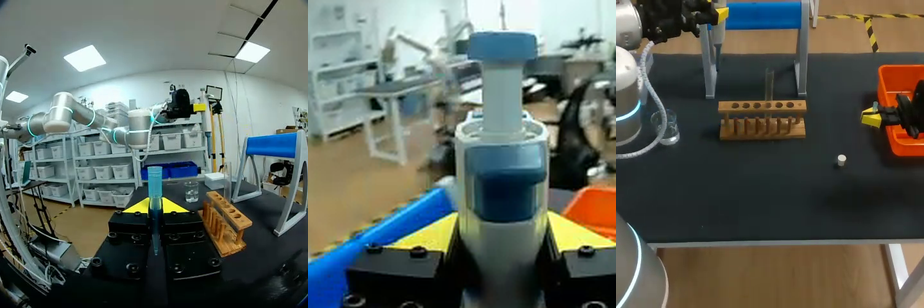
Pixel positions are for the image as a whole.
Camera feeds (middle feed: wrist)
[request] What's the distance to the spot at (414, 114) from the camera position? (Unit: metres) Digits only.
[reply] 5.30
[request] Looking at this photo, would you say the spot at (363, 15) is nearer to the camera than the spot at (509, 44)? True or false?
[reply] false
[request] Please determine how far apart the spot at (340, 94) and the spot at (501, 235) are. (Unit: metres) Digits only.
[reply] 4.87
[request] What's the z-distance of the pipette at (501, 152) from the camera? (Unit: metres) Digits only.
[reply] 0.09
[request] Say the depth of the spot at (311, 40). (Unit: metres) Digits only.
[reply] 4.12
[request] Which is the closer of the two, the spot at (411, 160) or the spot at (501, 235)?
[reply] spot at (501, 235)
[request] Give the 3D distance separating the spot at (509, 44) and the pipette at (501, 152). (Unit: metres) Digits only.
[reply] 0.03
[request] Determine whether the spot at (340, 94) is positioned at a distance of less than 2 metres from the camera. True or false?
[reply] false
